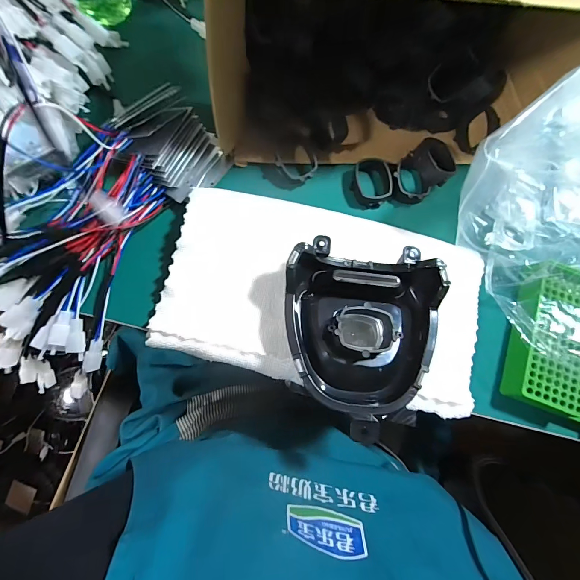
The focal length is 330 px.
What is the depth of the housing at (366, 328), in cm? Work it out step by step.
Endpoints: (366, 261), (366, 445)
Actual size ≈ 15.7 cm
Apparent size = 445 - 261 = 184 px
Distance = focal length · actual size / apparent size = 330 · 15.7 / 184 = 28.2 cm
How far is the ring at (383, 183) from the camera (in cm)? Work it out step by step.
Endpoints: (372, 158), (372, 208)
Actual size ≈ 5.2 cm
Apparent size = 208 - 158 = 50 px
Distance = focal length · actual size / apparent size = 330 · 5.2 / 50 = 34.3 cm
